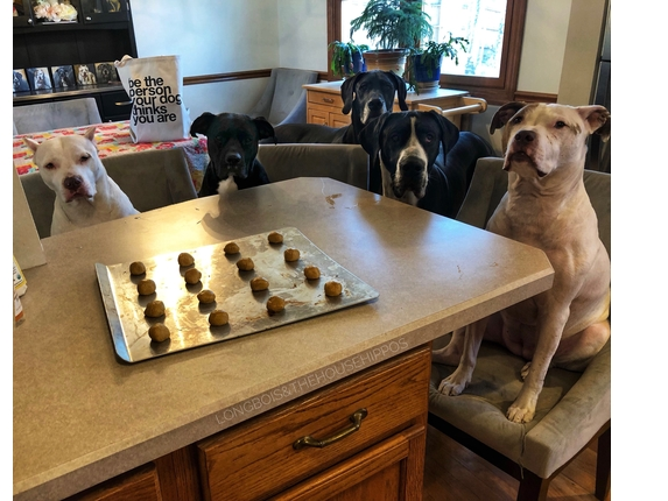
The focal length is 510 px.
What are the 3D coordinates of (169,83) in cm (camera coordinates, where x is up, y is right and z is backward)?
(96, -94, -289)

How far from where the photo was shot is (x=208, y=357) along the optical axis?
740mm

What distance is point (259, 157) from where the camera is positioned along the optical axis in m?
2.08

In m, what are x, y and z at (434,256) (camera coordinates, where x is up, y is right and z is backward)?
(-0.01, 0.21, -1.06)

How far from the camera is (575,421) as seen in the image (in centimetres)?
118

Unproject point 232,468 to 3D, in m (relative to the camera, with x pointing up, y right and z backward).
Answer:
(-0.31, -0.15, -0.73)

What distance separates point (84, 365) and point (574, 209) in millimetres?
1108

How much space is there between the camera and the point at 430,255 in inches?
42.0

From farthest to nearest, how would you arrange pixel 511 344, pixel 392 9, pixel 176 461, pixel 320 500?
1. pixel 392 9
2. pixel 511 344
3. pixel 320 500
4. pixel 176 461

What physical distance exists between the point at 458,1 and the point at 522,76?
0.81 meters

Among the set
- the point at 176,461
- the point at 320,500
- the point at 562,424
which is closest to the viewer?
the point at 176,461

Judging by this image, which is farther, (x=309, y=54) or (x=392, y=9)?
(x=309, y=54)

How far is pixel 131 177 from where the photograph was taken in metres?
1.89

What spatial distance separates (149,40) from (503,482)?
487 centimetres

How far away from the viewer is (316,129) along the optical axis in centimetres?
279

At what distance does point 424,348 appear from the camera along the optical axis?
0.90m

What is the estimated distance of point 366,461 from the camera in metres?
0.90

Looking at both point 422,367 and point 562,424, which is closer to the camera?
point 422,367

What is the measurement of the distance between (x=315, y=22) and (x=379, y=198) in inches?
163

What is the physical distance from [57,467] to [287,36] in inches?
218

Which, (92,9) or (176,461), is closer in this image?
(176,461)

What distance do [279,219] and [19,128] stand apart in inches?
118

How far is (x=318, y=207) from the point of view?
1.38 m
